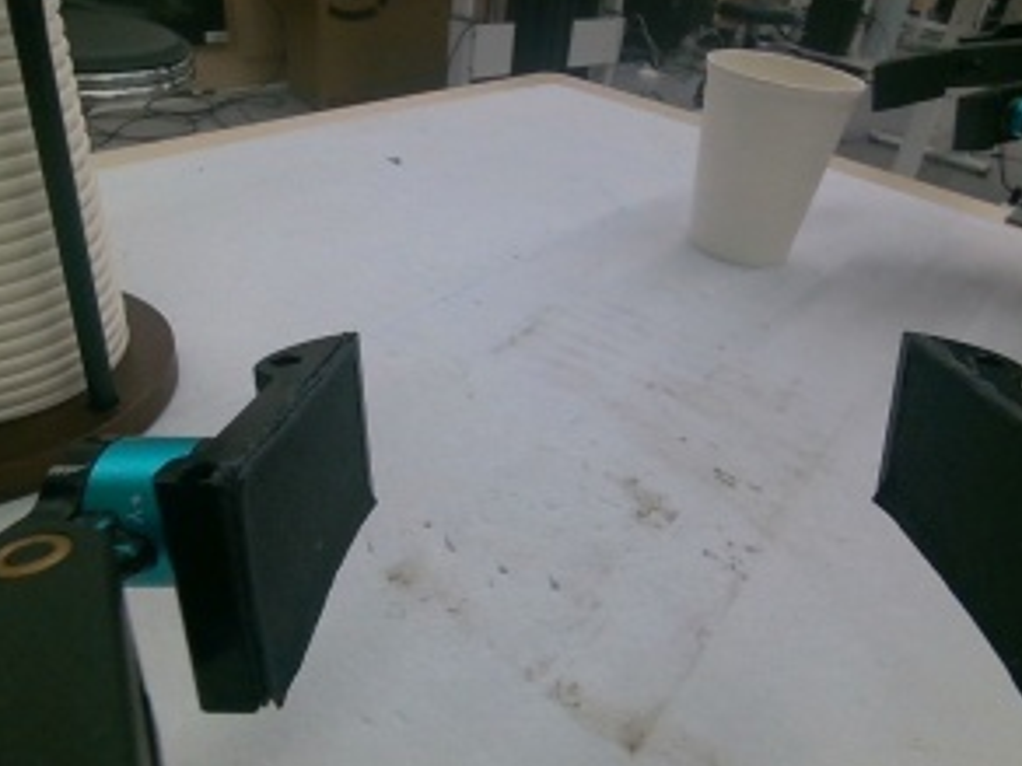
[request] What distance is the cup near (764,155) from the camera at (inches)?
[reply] 13.8 inches.
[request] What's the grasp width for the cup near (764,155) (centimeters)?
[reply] 6.1 centimeters.
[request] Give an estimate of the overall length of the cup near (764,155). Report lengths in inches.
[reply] 4.2 inches.
